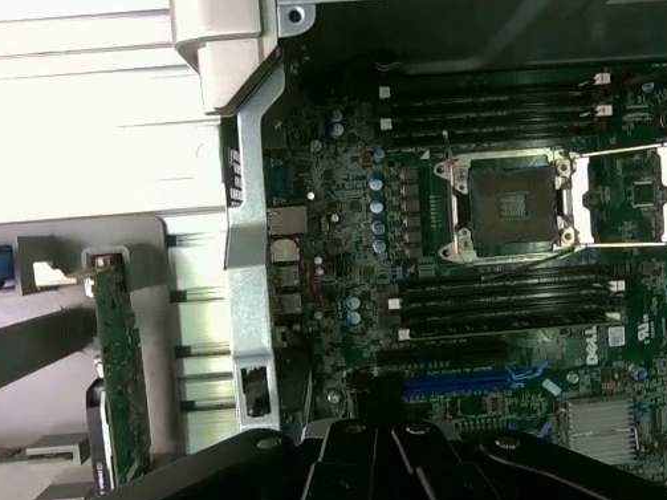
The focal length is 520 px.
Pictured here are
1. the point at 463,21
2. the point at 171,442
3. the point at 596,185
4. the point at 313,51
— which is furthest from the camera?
the point at 171,442

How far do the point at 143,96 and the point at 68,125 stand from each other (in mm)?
58

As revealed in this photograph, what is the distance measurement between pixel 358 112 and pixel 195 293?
0.17 meters

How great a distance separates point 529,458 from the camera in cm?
9.8

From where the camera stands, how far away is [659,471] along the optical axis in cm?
36.0

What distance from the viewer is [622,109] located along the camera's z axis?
1.136 feet

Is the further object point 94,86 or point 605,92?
point 94,86

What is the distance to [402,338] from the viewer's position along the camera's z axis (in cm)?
33.5

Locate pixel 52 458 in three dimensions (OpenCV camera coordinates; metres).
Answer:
(-0.186, 0.138, 0.350)

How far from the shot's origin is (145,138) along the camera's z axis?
367 millimetres

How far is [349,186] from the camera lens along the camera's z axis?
0.35m

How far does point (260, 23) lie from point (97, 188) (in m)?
0.23

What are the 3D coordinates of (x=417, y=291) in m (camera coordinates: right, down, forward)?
(0.056, 0.027, 0.348)

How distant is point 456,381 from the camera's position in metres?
0.35

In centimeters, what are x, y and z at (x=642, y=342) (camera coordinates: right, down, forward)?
(21.4, 6.4, 35.5)

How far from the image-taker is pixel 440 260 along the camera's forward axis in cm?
35.2

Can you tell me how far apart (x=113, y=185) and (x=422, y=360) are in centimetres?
24.8

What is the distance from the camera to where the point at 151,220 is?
1.208ft

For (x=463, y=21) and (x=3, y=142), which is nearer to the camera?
(x=463, y=21)

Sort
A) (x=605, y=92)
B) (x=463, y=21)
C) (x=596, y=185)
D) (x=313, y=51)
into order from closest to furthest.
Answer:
1. (x=463, y=21)
2. (x=313, y=51)
3. (x=605, y=92)
4. (x=596, y=185)

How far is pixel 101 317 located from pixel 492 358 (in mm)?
248

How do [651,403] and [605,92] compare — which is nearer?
[605,92]

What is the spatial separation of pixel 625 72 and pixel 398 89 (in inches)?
6.00
